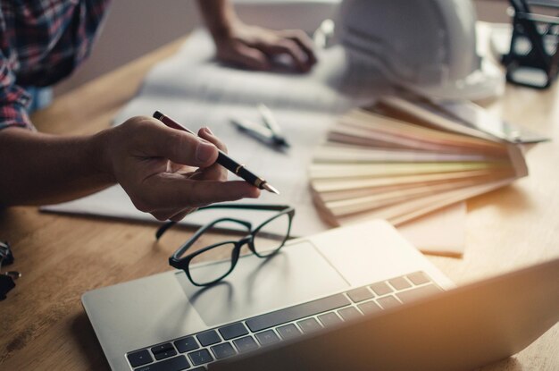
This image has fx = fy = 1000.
Question: How much farther from the camera is the color swatch fan at pixel (x=405, y=163) than the black pen at pixel (x=223, y=158)?
Answer: Looks like 25.0 centimetres.

Question: From this vantage point, how far off is the keyboard key at pixel (x=296, y=312)?
Answer: About 88.0 centimetres.

Question: Quick check: how far is the eyeglasses at pixel (x=232, y=248) from the black pen at pixel (x=223, y=158)?
Answer: I get 13.2 centimetres.

Question: What's the depth to the eyeglasses at pixel (x=232, y=248)?
Answer: It's roughly 98.2 centimetres from the lens.

Question: What depth would a depth sensor at the camera report for the glasses lens at pixel (x=271, y=235)?
Answer: I'd estimate 101.4 centimetres.

Question: Distance of the spot at (x=513, y=99) from the lens?
Answer: Its depth is about 135.3 centimetres.

Question: How far is the spot at (x=16, y=96) from where the picture was taken?
Answer: The spot at (x=16, y=96) sits about 110.3 centimetres away.

Question: Looking at this photo, what's the depth of the spot at (x=319, y=244)?
Answer: About 97.9 centimetres from the camera.

